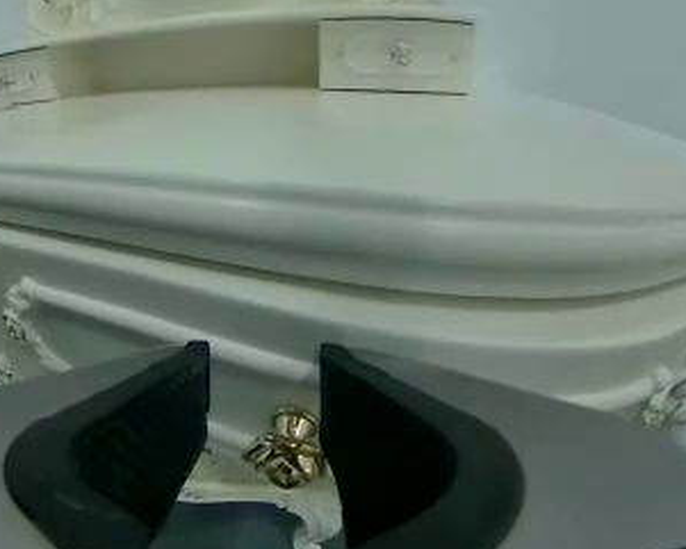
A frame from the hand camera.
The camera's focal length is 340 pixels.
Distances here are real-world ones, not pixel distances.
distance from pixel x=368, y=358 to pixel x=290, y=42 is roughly 15.5 in
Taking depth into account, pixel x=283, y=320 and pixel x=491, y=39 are 20.4 in apart.
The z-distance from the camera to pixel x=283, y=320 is 4.1 in.
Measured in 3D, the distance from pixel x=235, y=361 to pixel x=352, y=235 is 2.2 in.
